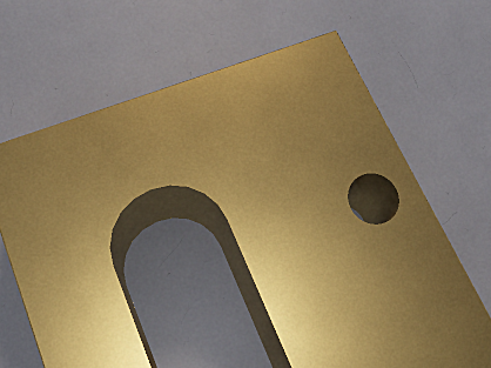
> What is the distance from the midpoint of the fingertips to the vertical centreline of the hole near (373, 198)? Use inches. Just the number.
3.0
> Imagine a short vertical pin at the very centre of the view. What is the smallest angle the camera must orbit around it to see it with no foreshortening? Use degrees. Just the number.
72
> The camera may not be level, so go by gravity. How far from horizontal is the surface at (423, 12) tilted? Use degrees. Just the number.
0
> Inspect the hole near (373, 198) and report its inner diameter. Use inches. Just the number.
0.8
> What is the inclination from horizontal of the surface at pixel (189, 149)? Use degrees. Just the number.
0
